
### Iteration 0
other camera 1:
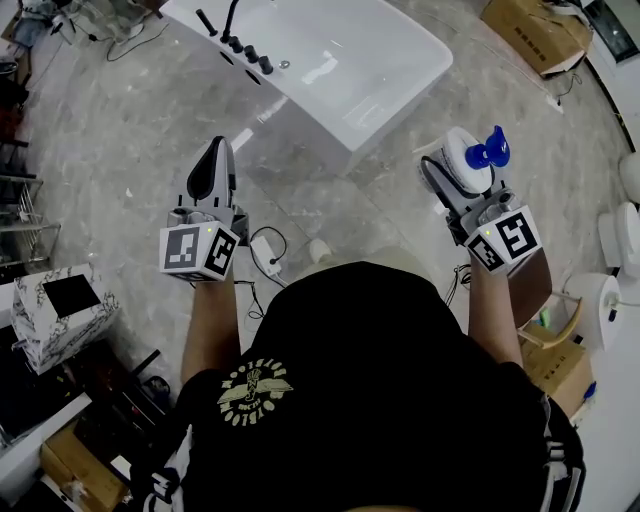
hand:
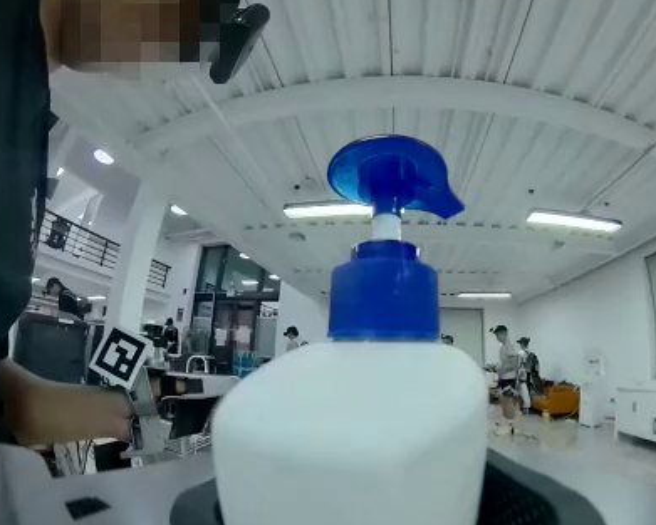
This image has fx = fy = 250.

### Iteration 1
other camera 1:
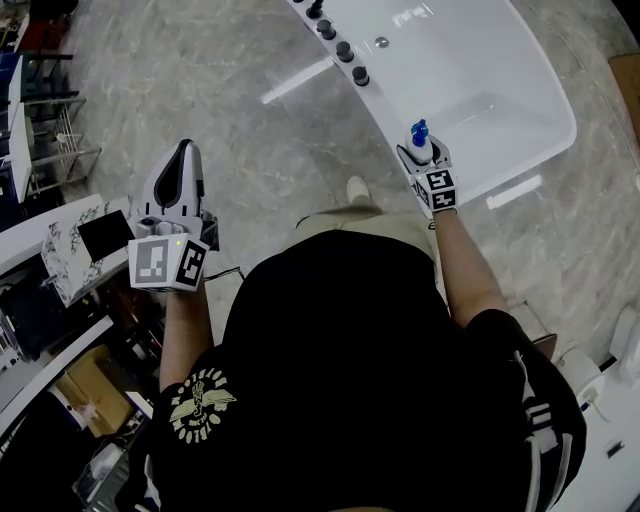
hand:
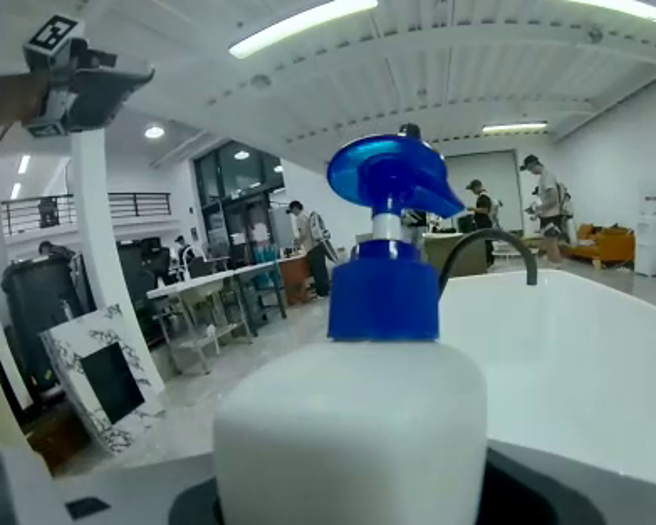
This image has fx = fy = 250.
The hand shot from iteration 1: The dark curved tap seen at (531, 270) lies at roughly 1.4ft from the camera.
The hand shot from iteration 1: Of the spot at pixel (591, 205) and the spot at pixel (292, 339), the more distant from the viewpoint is the spot at pixel (591, 205).
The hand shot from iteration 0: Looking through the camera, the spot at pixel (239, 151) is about 7.5ft away.
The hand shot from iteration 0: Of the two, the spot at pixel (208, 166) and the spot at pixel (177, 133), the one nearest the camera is the spot at pixel (177, 133).
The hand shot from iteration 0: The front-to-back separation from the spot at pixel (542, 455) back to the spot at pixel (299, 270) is 11.9ft.
